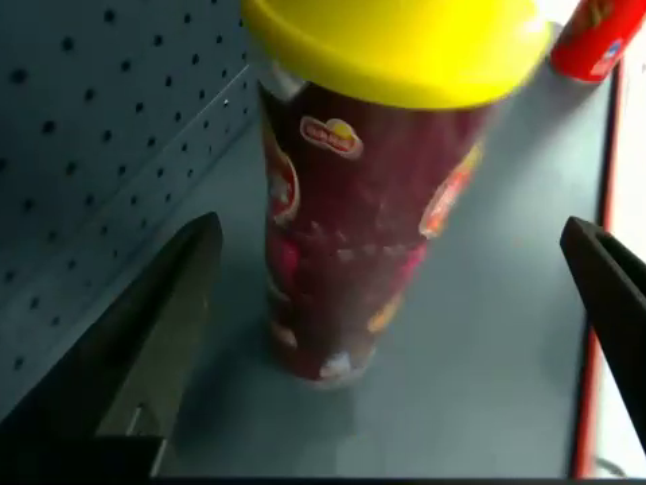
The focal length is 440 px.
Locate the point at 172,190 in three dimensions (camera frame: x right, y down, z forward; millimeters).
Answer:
(-94, -33, 289)

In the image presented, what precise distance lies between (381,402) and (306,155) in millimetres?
178

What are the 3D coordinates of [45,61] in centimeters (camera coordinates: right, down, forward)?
(-10.5, -6.9, 17.8)

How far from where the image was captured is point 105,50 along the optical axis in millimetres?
202

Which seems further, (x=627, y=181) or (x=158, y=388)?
(x=627, y=181)

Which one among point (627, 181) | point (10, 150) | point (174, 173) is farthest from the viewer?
point (627, 181)

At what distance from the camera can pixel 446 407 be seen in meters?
0.241

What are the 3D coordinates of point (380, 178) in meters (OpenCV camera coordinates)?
(0.014, -0.015, 0.105)

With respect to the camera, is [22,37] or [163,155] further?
[163,155]

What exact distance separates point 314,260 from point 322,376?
0.109 m

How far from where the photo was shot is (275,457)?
224 millimetres

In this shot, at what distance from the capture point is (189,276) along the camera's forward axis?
0.346ft

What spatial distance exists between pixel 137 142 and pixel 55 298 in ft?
0.292

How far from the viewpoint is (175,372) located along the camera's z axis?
97 millimetres

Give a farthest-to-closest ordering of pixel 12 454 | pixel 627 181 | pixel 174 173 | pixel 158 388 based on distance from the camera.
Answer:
pixel 627 181 → pixel 174 173 → pixel 158 388 → pixel 12 454

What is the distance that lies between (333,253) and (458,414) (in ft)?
0.513

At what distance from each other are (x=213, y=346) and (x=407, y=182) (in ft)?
0.608

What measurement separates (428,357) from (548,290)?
0.334 ft

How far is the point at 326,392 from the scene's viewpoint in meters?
0.243

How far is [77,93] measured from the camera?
0.197 metres

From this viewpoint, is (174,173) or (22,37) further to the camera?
(174,173)

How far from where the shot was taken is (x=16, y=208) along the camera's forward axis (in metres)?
0.191

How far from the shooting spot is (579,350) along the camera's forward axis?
263 mm
